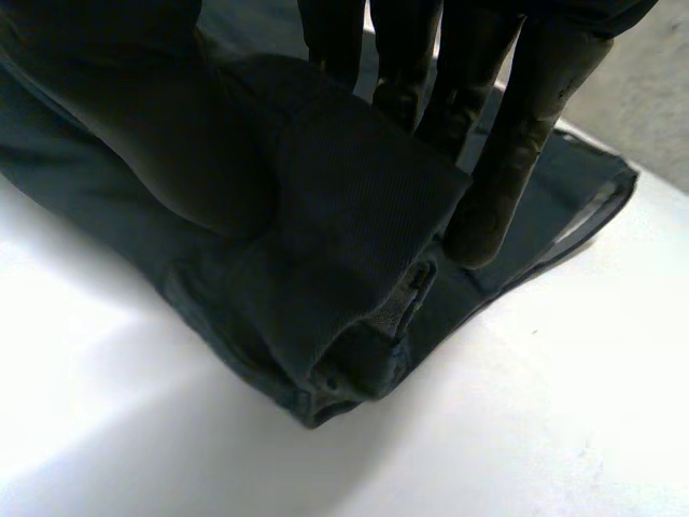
[request] Is the distance from the camera to the spot at pixel [509, 485] greater than the distance to the spot at pixel [568, 305]?
[reply] no
[request] How much distance lies between the spot at pixel [616, 374] and the spot at pixel [568, 305], point to point? No need to be exact.
[reply] 4 cm
[request] Range to the spot at pixel [509, 291]? No need to be exact.
[reply] 23 cm
[request] Is it the spot at pixel [624, 281] or the spot at pixel [476, 487] that's farther from the camera?
[reply] the spot at pixel [624, 281]
[request] So which is further, the spot at pixel [637, 295] or the spot at pixel [616, 374]?
[reply] the spot at pixel [637, 295]
[request] What is the Euclidean distance between the spot at pixel [476, 487] and the spot at pixel [624, 281]? No need to be exact.
[reply] 22 cm
